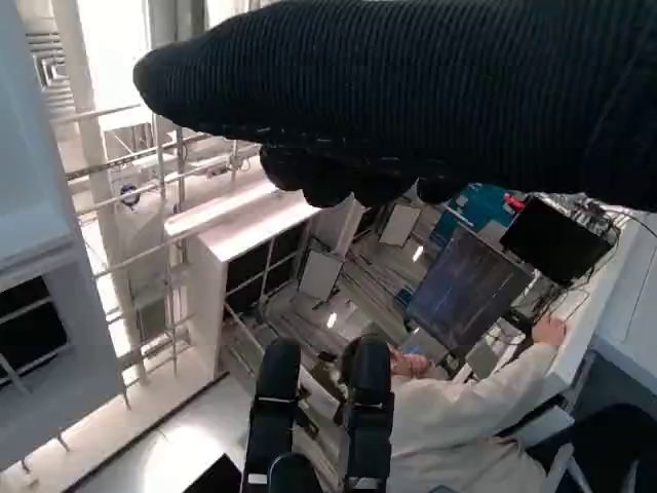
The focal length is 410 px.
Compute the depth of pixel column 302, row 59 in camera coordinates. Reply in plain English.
The camera is 6.4 centimeters from pixel column 302, row 59.
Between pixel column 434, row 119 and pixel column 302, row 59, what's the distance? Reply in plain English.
About 2.3 centimeters, straight-line.
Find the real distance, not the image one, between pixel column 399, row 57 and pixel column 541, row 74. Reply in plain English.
approx 1.9 centimeters
